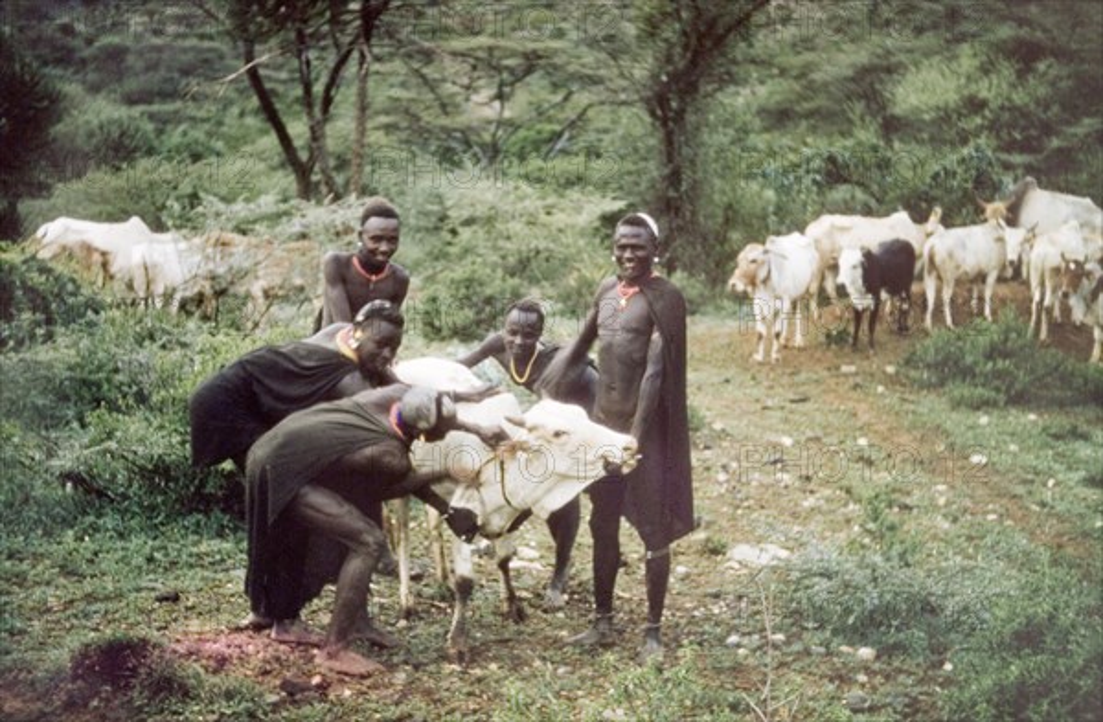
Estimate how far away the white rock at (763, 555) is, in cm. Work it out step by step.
Edges: (726, 556), (791, 555)
Actual size ≈ 37.1 cm
Apparent size = sqrt((791 - 726)^2 + (556 - 555)^2) = 65 px
Focal length ≈ 1320 px
Distance = focal length * actual size / apparent size = 1320 * 37.1 / 65 = 753.4 cm
